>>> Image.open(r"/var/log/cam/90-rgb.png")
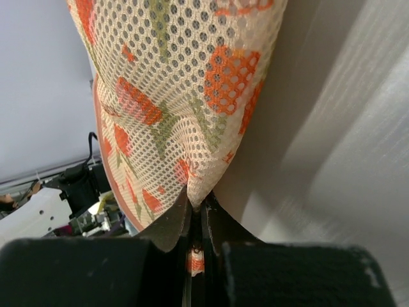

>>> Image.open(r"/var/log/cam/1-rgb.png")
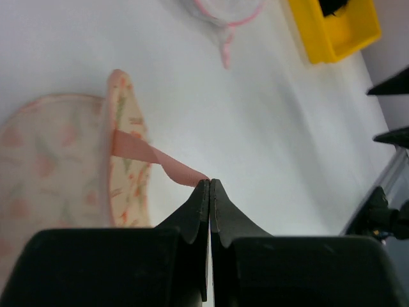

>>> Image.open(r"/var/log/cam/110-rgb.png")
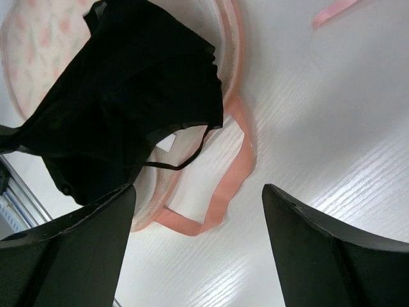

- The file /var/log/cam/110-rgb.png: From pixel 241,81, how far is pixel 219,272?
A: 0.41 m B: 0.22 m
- B
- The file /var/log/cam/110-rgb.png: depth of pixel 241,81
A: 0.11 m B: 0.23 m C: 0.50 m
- B
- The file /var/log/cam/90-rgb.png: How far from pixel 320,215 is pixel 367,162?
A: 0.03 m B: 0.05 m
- A
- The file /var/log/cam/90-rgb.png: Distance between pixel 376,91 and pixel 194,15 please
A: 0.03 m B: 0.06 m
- B
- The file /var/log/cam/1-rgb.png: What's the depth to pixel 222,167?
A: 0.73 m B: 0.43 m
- B
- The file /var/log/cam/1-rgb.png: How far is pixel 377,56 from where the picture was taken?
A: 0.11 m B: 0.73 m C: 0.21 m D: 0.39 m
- B
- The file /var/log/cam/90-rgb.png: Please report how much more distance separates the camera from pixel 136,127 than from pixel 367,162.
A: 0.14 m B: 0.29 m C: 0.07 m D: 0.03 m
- C
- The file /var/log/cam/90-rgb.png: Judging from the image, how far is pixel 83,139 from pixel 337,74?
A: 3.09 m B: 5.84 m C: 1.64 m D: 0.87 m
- D
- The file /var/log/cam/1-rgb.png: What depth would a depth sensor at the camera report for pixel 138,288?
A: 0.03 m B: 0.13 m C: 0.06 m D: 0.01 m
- A
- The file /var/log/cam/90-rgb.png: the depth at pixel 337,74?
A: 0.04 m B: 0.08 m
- B
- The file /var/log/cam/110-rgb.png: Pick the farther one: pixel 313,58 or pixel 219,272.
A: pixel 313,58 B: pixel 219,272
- B
